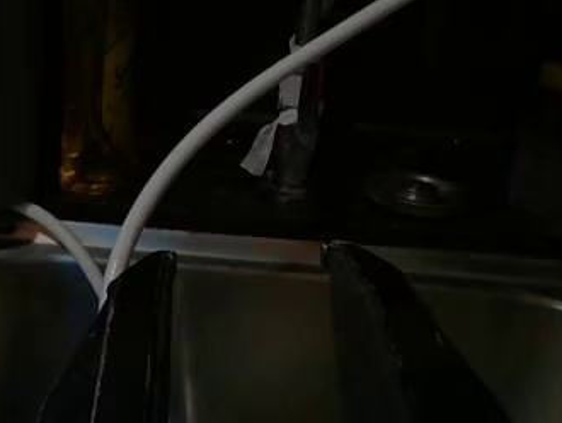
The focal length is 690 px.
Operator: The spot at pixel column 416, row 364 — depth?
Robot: ~8 centimeters.
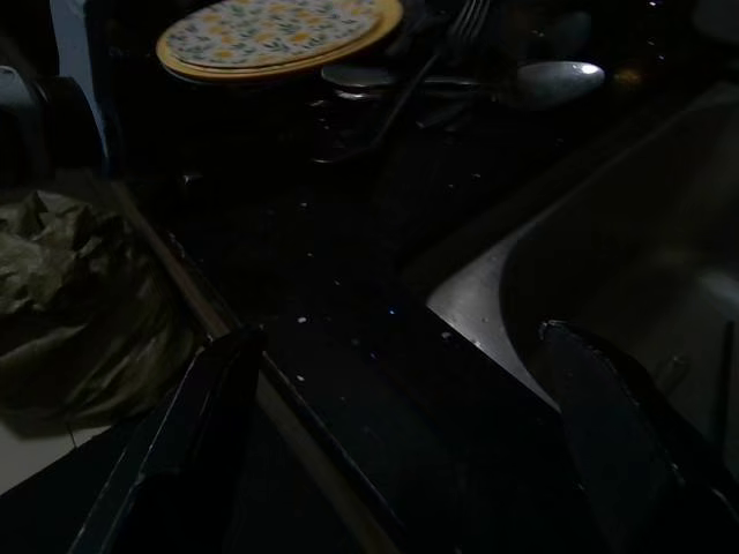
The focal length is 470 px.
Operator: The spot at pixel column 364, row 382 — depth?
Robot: ~18 centimeters.
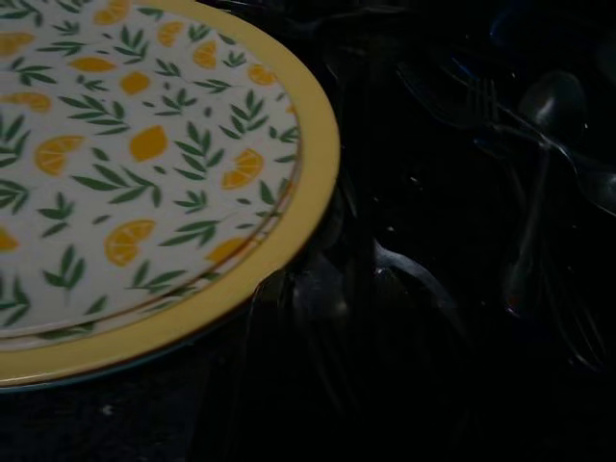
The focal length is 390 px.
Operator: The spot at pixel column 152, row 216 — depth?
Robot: ~14 centimeters.
